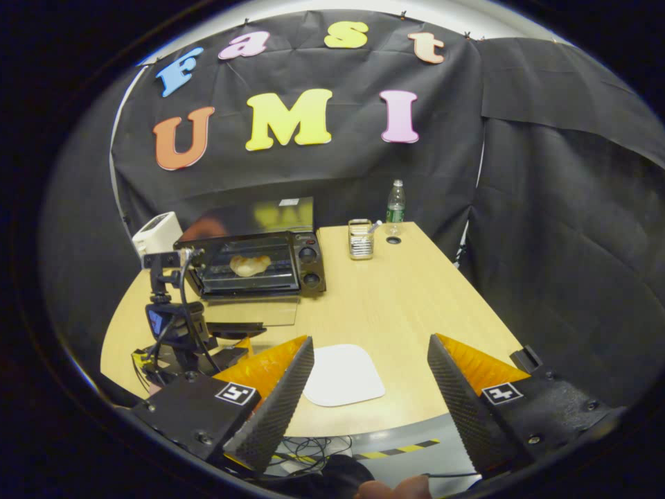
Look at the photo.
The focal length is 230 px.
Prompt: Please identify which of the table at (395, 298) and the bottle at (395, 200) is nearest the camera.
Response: the table

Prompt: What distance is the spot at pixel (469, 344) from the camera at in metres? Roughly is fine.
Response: approx. 0.36m

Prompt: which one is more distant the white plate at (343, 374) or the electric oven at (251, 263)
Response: the electric oven

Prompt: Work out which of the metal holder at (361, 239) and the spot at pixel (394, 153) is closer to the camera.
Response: the metal holder at (361, 239)

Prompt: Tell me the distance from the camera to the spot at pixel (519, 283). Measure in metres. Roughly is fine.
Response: approx. 0.72m

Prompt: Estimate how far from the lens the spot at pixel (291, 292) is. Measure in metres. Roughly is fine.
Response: approx. 0.52m

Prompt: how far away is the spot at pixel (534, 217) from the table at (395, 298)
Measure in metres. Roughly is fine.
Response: approx. 0.72m

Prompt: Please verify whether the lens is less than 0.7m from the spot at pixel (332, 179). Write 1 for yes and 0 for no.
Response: 0

